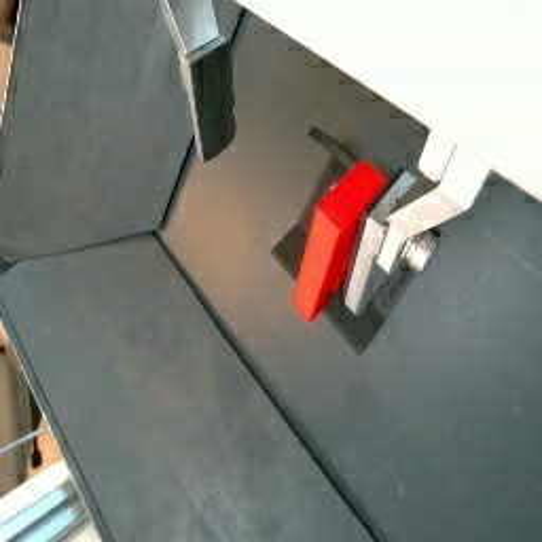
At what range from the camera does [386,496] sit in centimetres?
34.3

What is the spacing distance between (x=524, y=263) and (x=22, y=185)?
563 mm

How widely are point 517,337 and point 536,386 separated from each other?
0.107ft

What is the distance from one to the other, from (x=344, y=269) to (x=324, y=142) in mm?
87

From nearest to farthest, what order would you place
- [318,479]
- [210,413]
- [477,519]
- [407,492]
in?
[477,519]
[407,492]
[318,479]
[210,413]

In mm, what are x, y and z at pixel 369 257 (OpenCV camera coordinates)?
(32, -3, 101)

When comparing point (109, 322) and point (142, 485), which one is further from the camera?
point (109, 322)

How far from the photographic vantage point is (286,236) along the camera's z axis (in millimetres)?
356

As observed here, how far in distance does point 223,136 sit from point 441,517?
0.337 metres

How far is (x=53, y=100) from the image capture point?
0.396 metres

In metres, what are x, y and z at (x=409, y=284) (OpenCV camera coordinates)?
(0.139, 0.010, 0.317)

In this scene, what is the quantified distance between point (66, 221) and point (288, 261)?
0.327 meters

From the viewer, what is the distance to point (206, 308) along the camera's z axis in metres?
0.449

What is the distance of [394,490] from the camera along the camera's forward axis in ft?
1.111

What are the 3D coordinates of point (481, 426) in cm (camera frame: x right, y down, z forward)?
(19.6, 10.5, 29.5)

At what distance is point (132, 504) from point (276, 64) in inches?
15.68

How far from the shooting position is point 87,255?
0.473 metres

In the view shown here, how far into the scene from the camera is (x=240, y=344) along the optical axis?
0.424m

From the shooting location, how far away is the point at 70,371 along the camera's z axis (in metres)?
0.410

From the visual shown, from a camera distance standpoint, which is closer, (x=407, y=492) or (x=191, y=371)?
(x=407, y=492)

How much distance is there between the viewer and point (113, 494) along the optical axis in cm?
36.1

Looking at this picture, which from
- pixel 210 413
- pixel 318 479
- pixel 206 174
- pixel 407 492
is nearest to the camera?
pixel 407 492

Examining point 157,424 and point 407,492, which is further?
point 157,424
